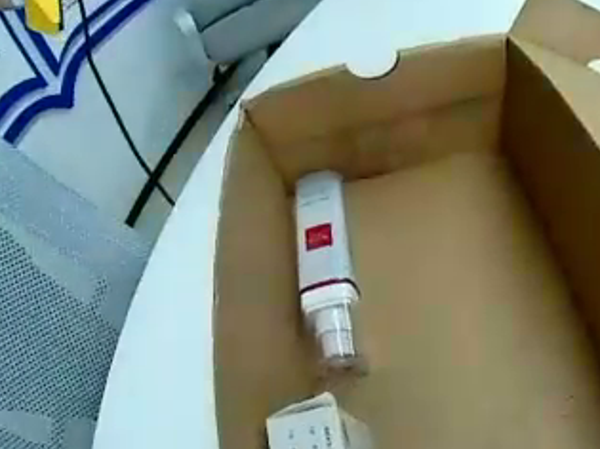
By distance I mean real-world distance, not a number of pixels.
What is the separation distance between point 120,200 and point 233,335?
5.554 ft

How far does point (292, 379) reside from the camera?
17.5cm

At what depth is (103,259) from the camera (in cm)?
30.0

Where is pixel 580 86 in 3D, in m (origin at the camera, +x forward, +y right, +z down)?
(0.160, 0.131, -0.079)

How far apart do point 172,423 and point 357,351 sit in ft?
0.42

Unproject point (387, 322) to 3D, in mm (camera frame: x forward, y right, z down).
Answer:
(200, 45, 51)

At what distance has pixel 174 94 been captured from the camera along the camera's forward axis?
1.79 metres

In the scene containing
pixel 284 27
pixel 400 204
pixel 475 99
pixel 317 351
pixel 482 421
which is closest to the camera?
pixel 482 421

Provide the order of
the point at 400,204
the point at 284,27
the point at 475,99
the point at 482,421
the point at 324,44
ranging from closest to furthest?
the point at 482,421 < the point at 475,99 < the point at 400,204 < the point at 324,44 < the point at 284,27

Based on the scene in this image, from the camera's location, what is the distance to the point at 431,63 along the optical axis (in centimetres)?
20.0

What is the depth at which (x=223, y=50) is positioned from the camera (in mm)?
1421

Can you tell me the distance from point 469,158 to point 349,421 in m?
0.19

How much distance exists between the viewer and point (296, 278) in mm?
226

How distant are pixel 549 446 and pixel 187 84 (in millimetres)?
2011

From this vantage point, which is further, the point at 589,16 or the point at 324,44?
the point at 324,44

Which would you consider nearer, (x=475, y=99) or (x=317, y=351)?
(x=317, y=351)

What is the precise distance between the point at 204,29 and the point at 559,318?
1.85 m

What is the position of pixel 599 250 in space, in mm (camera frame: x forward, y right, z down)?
(136, 124, 6)

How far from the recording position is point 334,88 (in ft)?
0.70

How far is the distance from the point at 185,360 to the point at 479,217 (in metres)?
0.20

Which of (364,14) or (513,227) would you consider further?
(364,14)

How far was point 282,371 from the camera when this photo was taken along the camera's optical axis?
170 mm

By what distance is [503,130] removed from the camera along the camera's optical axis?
22.9 cm
